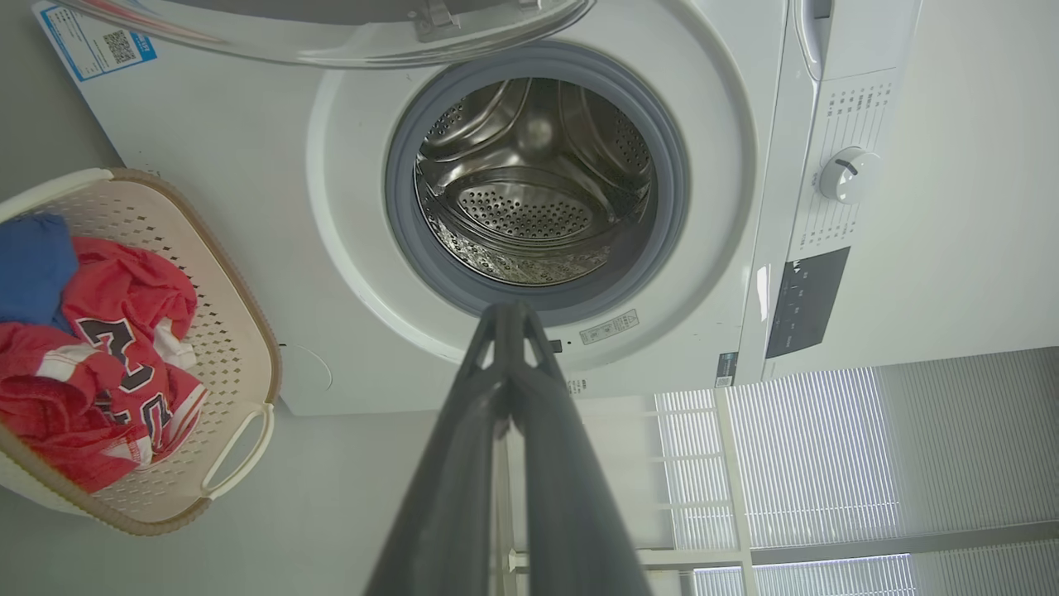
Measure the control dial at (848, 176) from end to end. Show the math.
Physical span ≈ 5.5 cm
Endpoints: (840, 201), (859, 148)
Span in the image = √((859 - 840)² + (201 - 148)²) = 56 px
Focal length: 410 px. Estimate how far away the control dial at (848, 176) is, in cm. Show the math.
Distance = focal length · physical span / span in the image = 410 · 5.5 / 56 = 40.3 cm
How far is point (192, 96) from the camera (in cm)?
40.2
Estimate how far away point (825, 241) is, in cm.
46.8
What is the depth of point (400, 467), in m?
1.055
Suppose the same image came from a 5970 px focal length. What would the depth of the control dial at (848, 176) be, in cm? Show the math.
Distance = focal length · physical span / span in the image = 5970 · 5.5 / 56 = 586.3 cm
